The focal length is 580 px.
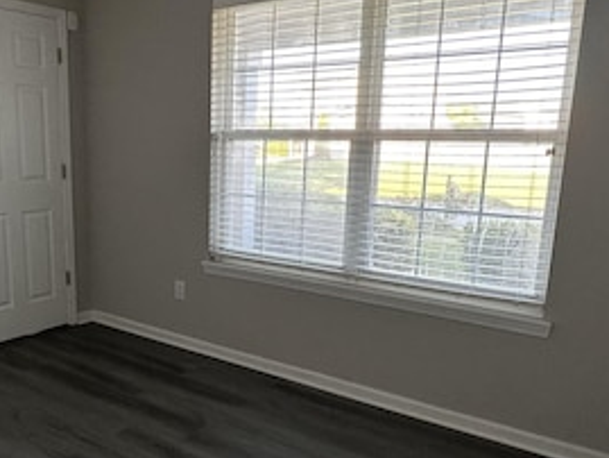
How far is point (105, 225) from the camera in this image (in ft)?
13.1

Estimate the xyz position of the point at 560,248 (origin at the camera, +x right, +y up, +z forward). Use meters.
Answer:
(1.01, -0.09, 2.61)

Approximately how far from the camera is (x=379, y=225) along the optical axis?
2.99m

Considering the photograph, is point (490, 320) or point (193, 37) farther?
point (193, 37)

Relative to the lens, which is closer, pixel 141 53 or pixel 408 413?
pixel 408 413

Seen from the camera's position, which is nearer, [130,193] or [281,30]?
[281,30]

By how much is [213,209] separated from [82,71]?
1451 mm

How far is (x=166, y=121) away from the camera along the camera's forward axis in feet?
11.8

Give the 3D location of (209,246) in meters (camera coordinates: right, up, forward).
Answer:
(-0.62, -0.11, 3.55)

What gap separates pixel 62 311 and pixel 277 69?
7.52 feet

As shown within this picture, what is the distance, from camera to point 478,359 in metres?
2.81

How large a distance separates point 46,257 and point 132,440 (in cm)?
183

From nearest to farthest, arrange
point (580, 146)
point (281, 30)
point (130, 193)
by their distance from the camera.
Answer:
point (580, 146), point (281, 30), point (130, 193)

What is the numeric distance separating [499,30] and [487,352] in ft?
4.56

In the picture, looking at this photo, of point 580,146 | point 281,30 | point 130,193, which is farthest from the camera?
point 130,193

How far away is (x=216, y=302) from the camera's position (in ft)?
11.7

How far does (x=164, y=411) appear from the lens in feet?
9.18

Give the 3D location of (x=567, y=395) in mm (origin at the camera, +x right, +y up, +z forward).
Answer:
(1076, -719, 2651)

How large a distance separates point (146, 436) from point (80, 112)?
94.6 inches

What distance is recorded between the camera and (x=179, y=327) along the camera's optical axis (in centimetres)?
374

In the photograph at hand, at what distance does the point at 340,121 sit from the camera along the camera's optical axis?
9.97 feet

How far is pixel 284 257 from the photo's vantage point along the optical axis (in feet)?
10.9

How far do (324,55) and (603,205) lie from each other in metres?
1.43
